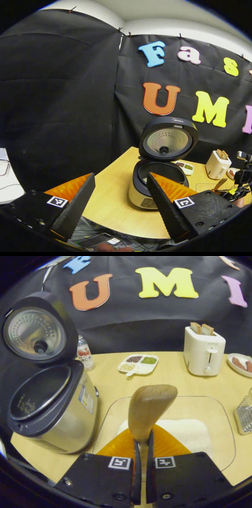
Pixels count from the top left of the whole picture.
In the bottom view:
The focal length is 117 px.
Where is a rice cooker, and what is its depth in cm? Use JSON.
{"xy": [54, 407], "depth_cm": 14.2}
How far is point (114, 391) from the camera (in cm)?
41.2
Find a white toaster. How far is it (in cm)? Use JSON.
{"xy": [203, 351], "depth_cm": 33.3}
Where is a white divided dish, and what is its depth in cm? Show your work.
Position in the image: (138, 363)
Edges: (118, 367), (157, 362)
Span in pixels = √((157 − 118)² + (367 − 362)²) = 39 px
True span ≈ 18.0 cm
Depth = focal length × true span ÷ span in pixels = 117 × 18.0 ÷ 39 = 54.0 cm
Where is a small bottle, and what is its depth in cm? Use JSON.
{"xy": [84, 353], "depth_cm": 47.0}
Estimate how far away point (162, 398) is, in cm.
7.9
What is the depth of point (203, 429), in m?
0.224
